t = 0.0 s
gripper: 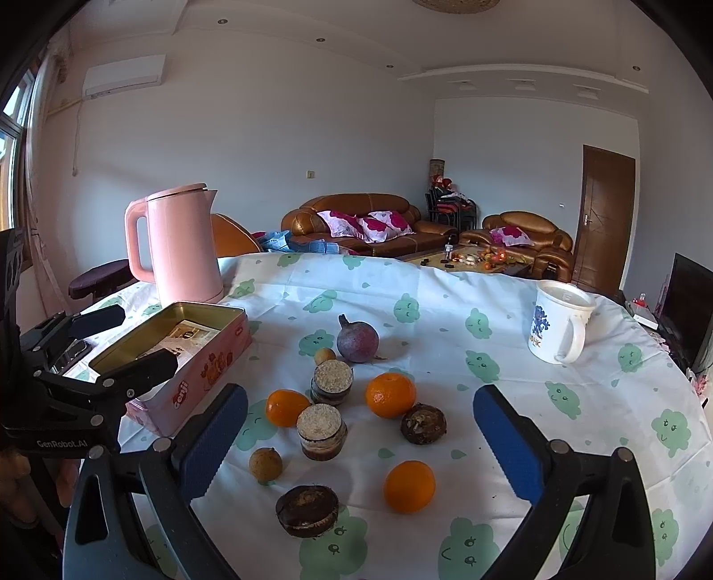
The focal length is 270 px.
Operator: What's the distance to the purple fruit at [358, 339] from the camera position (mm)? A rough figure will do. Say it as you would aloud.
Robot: three hundred nine millimetres
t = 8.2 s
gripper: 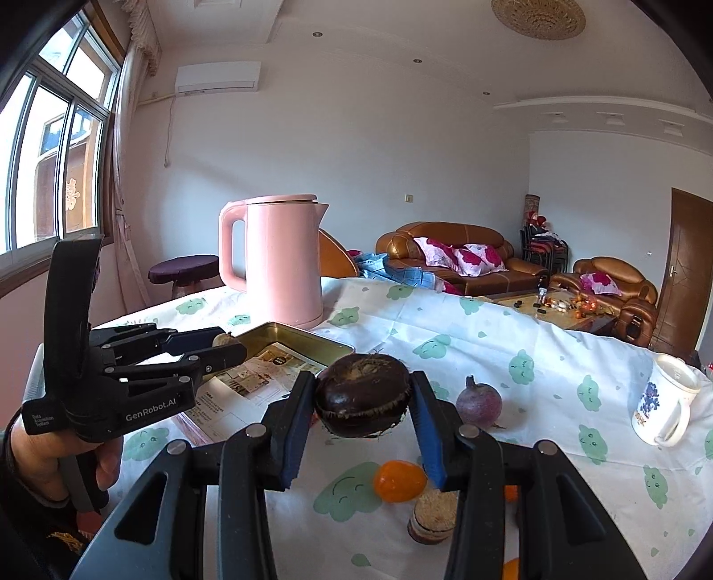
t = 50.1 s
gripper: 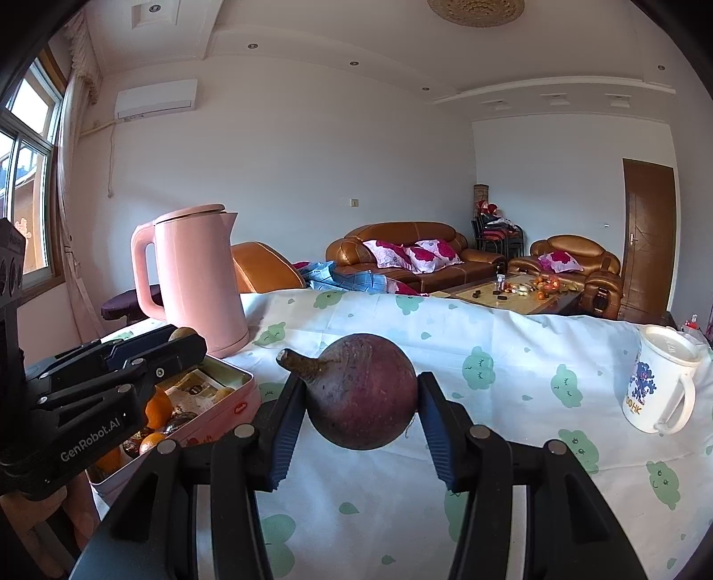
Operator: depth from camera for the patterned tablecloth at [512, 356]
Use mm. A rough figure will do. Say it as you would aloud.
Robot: three hundred ten millimetres
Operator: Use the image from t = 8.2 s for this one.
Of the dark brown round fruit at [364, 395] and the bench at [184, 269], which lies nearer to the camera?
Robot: the dark brown round fruit
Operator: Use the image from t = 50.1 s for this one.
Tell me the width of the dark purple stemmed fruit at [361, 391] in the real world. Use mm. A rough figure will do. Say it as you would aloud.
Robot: forty-five millimetres
